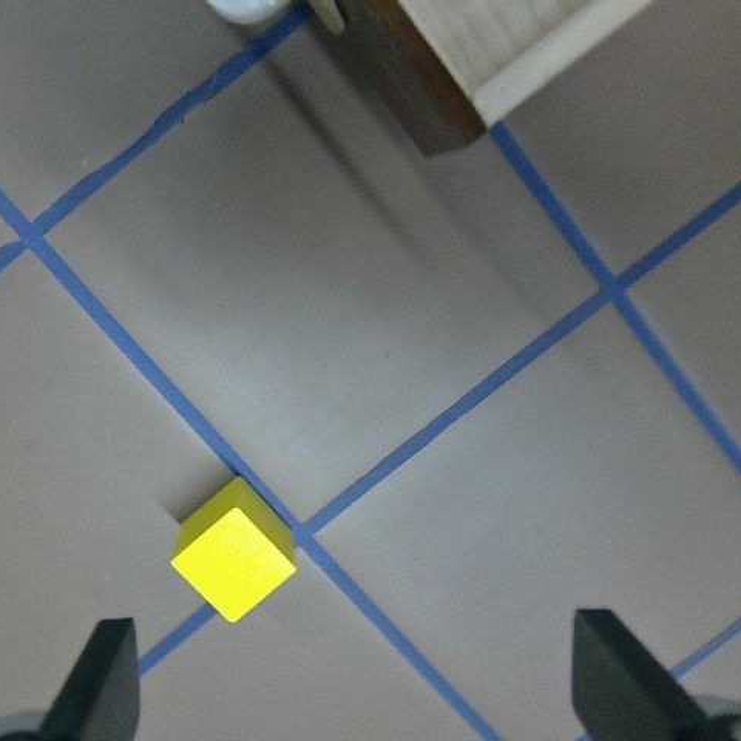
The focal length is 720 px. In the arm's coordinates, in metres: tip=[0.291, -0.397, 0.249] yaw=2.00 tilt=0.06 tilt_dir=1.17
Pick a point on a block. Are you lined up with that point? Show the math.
Block: pixel (233, 554)
Spot straight below the gripper: (299, 397)
Gap right in the image ≈ -0.039 m
Gap up in the image ≈ -0.077 m
Image right, in the arm's axes = (cos(yaw), sin(yaw)) = (cos(2.00), sin(2.00)) = (-0.416, 0.909)
Image up, in the arm's axes = (-sin(yaw), cos(yaw)) = (-0.909, -0.416)
Move = gap right × image right + gap up × image up = -0.039 × (-0.416, 0.909) + (-0.077) × (-0.909, -0.416) = (0.086, -0.003) m
Goal = tip + move = (0.291, -0.397) + (0.086, -0.003) = (0.377, -0.400) m
Length of the move = √(0.086² + (-0.003)²) = 0.086 m
Lined up (within 0.02 m)? 0.086 ≥ 0.02, so no
